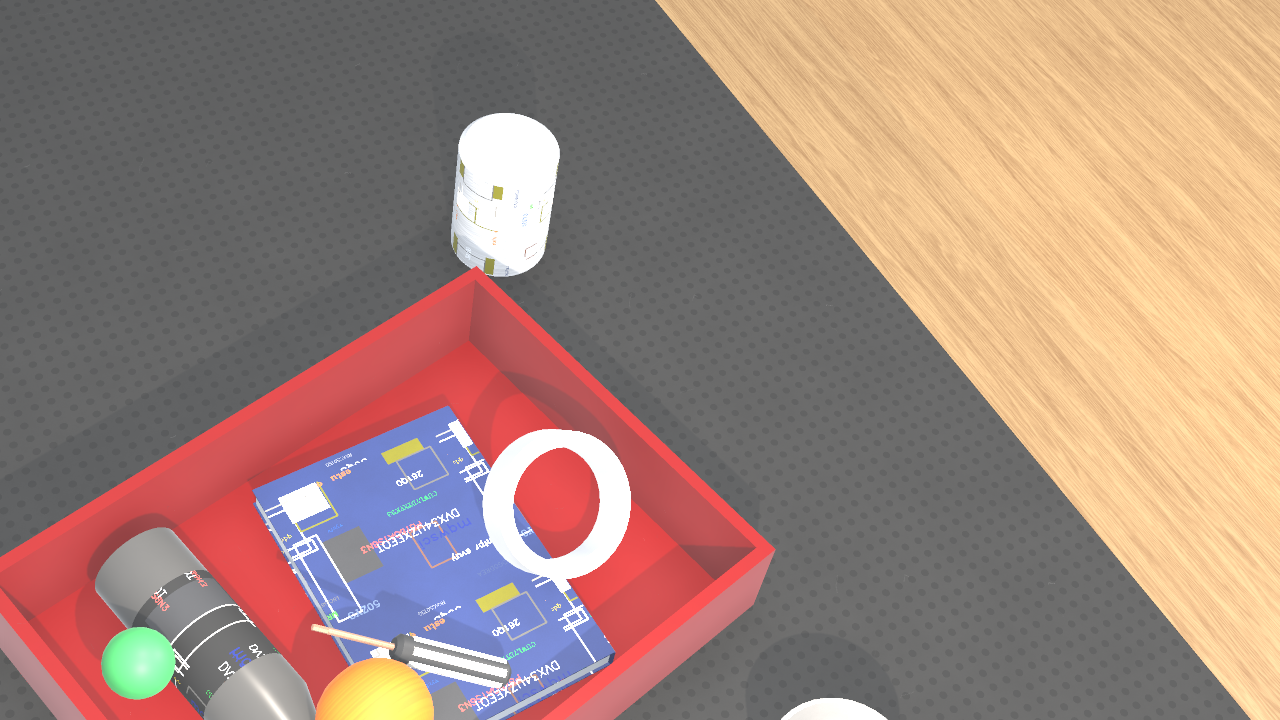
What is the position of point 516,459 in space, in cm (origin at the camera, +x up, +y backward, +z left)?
(-6.4, -113.0, 8.0)

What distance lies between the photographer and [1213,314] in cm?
245.4

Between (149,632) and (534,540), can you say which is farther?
(534,540)

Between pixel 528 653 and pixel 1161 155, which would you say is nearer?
pixel 528 653

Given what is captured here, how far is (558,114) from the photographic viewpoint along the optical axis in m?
1.456

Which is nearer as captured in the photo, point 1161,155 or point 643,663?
point 643,663

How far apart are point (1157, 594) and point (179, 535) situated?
1.382m

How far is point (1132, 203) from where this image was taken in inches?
100.93

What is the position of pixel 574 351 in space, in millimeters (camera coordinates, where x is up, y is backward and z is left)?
(6, -1311, 49)

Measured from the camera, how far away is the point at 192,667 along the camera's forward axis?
1.058 m

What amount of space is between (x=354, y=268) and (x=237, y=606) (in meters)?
0.326

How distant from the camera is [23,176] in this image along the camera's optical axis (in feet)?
4.382

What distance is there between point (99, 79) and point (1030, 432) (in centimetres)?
132.8

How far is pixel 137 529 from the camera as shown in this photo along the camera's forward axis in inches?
44.79

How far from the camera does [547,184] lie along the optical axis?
1.277 metres

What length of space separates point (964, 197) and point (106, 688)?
5.555 ft

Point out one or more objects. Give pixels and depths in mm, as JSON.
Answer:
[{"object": "ball", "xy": [138, 663], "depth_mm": 1030}]

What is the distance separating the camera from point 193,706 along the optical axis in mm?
1068
